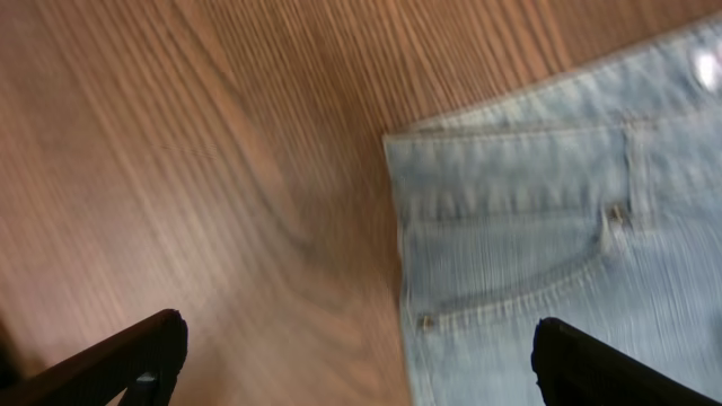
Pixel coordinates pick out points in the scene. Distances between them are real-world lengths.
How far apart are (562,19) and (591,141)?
0.210 feet

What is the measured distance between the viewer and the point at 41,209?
21.2 centimetres

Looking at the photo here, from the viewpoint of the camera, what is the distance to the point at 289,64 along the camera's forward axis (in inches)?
7.66

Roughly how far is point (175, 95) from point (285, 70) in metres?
0.063

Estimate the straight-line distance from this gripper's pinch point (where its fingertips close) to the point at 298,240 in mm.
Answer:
116

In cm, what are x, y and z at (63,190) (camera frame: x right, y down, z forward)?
(-17.3, -0.8, 21.0)

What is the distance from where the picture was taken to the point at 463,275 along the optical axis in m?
0.202

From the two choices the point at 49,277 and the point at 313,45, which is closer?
the point at 313,45

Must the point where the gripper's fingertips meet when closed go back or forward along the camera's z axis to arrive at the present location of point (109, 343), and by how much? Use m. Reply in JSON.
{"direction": "back", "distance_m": 0.022}

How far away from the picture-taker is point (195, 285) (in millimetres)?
212

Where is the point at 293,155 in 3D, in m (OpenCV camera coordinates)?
(-0.037, -0.027, 0.200)

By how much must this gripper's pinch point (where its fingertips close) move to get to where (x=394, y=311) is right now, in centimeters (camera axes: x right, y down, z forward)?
(1.9, 2.7, 11.1)

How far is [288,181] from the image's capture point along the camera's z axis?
20.2 centimetres

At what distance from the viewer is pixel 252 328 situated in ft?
0.698

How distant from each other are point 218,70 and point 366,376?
0.625 ft

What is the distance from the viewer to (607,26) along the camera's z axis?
7.22 inches

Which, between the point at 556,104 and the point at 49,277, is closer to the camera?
the point at 556,104

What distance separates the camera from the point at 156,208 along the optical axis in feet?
0.682

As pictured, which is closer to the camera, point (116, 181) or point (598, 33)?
point (598, 33)

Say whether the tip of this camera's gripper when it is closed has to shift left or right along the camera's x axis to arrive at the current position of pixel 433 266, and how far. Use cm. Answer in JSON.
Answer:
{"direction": "right", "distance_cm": 4.0}

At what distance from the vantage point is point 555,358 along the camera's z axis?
8.5cm

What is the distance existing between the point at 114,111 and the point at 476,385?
0.257 metres

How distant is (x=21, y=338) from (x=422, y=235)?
0.250m

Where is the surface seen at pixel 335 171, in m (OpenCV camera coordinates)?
(-0.015, -0.017, 0.200)

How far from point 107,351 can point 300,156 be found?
5.59 inches
